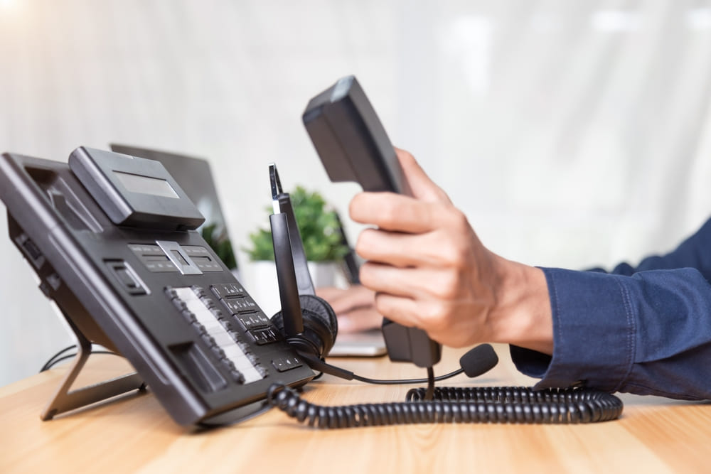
Seen from the camera, the phone cord at (458, 406) lies at a depth of 60.0 centimetres.
From where the picture was taken, the shirt cuff at (584, 333) is about 64.4 centimetres away.
The z-distance from the camera to the telephone handset at (375, 172) is 57.8 centimetres.
